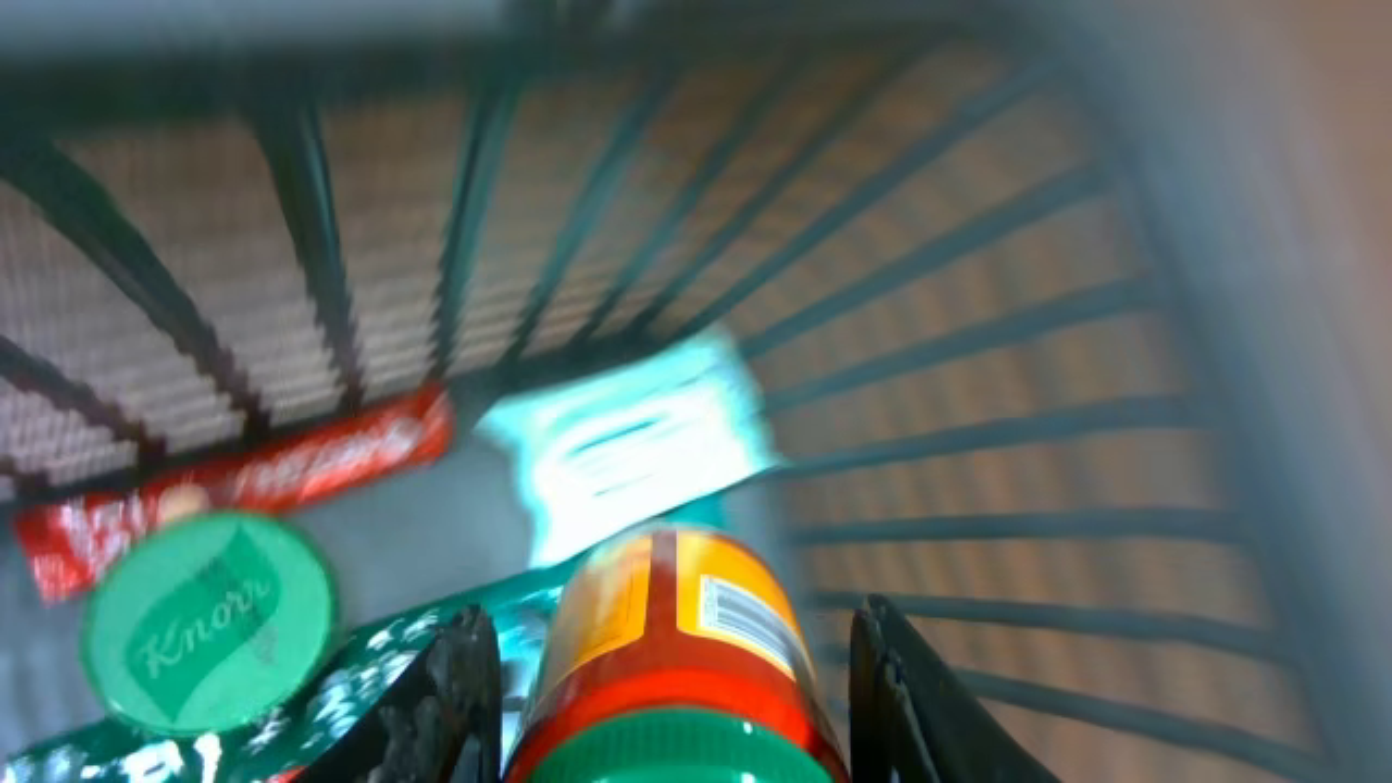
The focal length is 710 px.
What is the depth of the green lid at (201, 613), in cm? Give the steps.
Real size ~ 6.3 cm
Edges: (161, 532), (254, 718)
Size in the image = sqrt((254 - 161)**2 + (718 - 532)**2) = 208 px
Depth = focal length * real size / size in the image = 710 * 6.3 / 208 = 21.5 cm
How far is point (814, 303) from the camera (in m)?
0.30
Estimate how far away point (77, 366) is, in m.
0.18
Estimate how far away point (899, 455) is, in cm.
29.0
